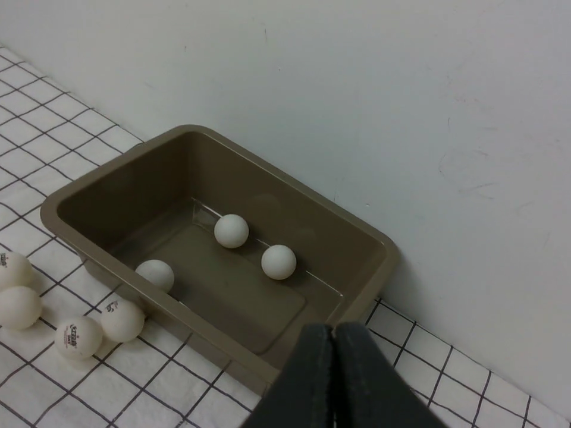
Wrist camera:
Distance of the point at (175, 21) relative to the point at (348, 338) in centimetres? 57.6 centimetres
In this picture, how far from the camera is the point at (322, 306) in centimetres? 60.5 centimetres
does the camera sit more than 100 centimetres from the point at (402, 268)
True or false? false
depth from camera for the point at (42, 338)
Give it in centimetres. 51.8 centimetres
